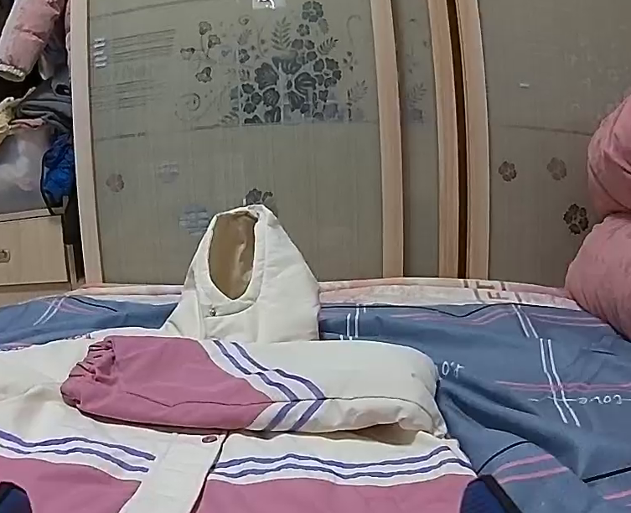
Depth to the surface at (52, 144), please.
It's roughly 131 cm from the lens.
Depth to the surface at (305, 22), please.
It's about 120 cm away.
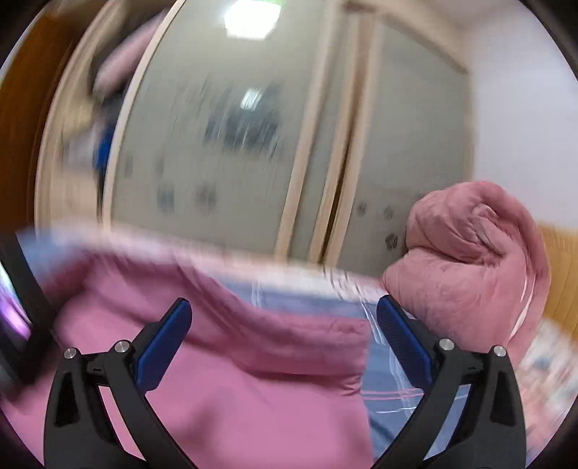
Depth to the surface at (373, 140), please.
It's roughly 84 cm from the lens.
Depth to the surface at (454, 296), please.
It's about 45 cm away.
